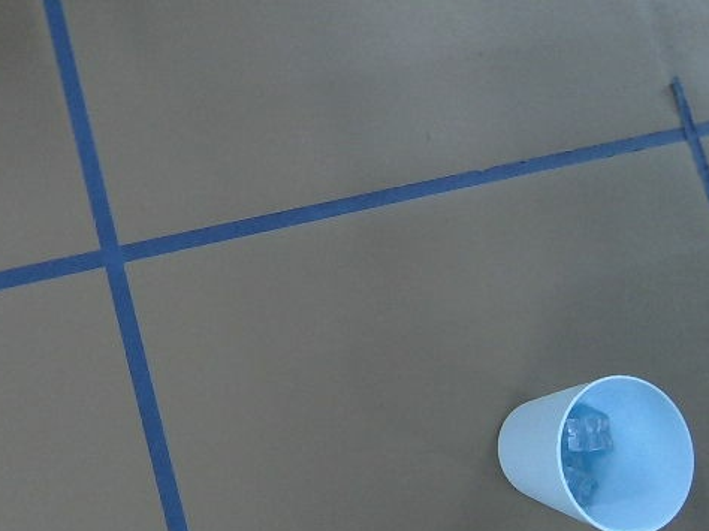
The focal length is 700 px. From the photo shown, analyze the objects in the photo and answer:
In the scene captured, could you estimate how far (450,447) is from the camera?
40.6cm

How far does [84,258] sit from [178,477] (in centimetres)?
13.0

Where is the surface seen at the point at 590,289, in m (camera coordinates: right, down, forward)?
(0.151, 0.016, 0.455)

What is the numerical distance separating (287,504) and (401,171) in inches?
8.28

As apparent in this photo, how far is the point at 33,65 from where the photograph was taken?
0.389 m

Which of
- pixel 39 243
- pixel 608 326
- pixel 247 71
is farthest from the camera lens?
pixel 608 326

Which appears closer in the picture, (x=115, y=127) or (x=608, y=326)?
(x=115, y=127)

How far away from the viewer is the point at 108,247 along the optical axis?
37.8cm

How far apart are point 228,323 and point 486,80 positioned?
235 millimetres

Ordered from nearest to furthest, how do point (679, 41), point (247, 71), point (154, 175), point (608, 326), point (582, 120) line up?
point (154, 175) < point (247, 71) < point (608, 326) < point (582, 120) < point (679, 41)

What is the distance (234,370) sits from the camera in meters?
0.382

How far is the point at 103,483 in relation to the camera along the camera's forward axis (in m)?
0.351

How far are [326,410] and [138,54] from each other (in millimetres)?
234

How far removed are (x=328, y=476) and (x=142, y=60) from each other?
0.263 meters

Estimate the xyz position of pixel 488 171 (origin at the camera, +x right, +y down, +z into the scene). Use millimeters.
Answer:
(85, -60, 454)

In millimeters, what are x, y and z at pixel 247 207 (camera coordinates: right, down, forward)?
(-62, -34, 405)

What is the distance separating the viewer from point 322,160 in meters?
0.425

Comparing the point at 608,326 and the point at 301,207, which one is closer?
the point at 301,207

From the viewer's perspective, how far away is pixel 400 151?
441mm

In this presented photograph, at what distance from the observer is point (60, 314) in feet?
1.192

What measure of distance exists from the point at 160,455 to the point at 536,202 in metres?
0.279

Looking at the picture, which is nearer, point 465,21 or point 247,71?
point 247,71

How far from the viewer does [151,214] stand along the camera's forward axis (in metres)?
0.389
